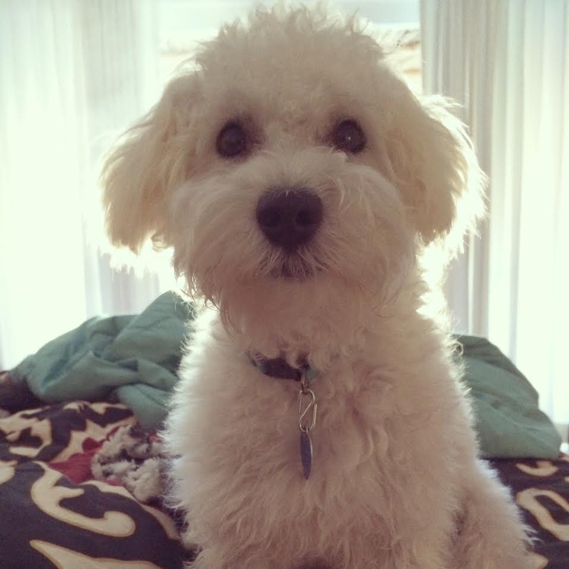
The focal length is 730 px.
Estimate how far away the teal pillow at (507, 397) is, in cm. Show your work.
Edge pixels: (483, 337), (511, 458)
True size ≈ 9.4 cm
Apparent size = √((511 − 483)² + (458 − 337)²) = 124 px
Distance = focal length × true size ÷ apparent size = 730 × 9.4 ÷ 124 = 55.3 cm
